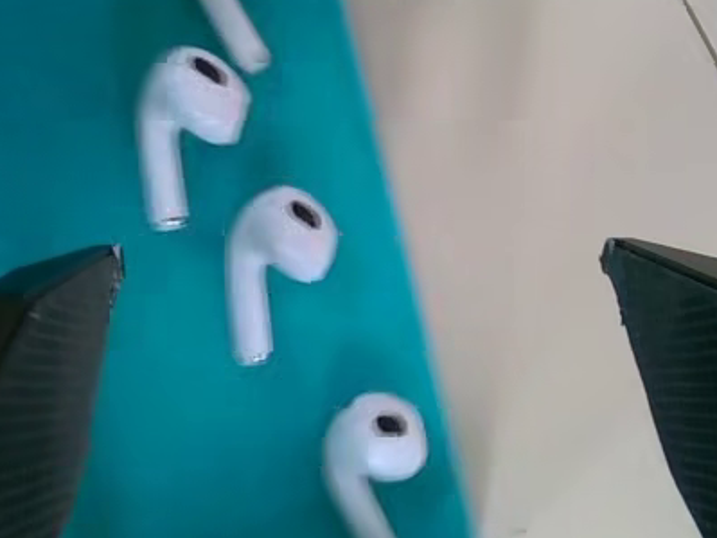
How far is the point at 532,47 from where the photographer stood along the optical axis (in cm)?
26.8

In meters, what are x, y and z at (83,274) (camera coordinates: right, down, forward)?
(-0.034, 0.001, 0.088)

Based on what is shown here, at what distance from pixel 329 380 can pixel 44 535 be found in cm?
14.4

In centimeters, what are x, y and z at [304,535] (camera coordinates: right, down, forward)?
(-1.6, 7.7, 21.4)

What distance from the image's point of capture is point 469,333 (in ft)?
0.772

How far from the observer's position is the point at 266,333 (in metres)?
0.207

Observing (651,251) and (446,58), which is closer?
(651,251)

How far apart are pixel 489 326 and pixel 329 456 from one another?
0.069 meters

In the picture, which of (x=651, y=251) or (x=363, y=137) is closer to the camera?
(x=651, y=251)

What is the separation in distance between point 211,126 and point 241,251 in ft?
0.121

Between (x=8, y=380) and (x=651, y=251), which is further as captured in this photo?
(x=651, y=251)

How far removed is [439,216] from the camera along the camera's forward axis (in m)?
0.240

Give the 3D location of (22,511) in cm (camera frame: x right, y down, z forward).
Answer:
(-3.3, 2.3, 6.9)

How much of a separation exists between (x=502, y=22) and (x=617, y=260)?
183mm

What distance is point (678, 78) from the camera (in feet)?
0.955

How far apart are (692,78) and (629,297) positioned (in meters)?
0.231

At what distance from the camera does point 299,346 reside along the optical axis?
0.215 meters

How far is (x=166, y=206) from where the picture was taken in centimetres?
19.8

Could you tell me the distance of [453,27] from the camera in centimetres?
25.5

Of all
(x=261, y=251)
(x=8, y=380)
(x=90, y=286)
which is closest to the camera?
(x=8, y=380)

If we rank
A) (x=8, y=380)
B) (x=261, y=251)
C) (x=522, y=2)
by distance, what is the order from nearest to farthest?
(x=8, y=380) < (x=261, y=251) < (x=522, y=2)

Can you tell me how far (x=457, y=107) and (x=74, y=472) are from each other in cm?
19.8

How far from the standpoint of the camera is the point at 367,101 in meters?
0.236
